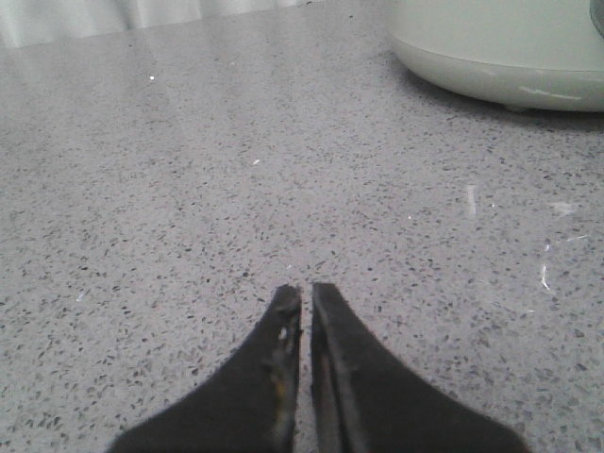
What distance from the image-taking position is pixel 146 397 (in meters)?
0.155

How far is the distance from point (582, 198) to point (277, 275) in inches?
5.65

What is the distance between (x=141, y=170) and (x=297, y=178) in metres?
0.099

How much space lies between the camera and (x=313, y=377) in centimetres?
10.2

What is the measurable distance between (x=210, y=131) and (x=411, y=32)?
145 mm

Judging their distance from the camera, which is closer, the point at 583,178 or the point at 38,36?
the point at 583,178

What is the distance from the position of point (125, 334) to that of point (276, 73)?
0.281 m

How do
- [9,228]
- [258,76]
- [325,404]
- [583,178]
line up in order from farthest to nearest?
[258,76]
[9,228]
[583,178]
[325,404]

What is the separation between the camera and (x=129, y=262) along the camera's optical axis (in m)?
0.213

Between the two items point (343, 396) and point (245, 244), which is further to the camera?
point (245, 244)

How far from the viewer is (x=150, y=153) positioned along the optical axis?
0.301 m

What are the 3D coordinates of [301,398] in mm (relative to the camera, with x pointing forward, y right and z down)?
(151, 0, 62)

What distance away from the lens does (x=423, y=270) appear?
189 millimetres

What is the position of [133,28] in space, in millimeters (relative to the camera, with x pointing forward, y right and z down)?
(597, -215, -228)

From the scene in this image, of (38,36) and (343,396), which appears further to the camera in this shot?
(38,36)

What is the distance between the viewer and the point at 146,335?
177 mm

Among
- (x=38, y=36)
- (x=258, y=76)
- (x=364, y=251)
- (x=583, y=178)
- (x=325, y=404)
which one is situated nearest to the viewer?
(x=325, y=404)

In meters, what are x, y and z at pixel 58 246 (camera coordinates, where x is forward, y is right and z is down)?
(0.229, -0.119, 0.019)

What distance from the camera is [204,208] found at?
0.243 meters

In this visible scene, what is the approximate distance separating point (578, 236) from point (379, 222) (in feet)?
0.268

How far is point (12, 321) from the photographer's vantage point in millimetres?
191

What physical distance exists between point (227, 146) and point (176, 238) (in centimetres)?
9.2

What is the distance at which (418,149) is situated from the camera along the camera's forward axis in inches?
10.54
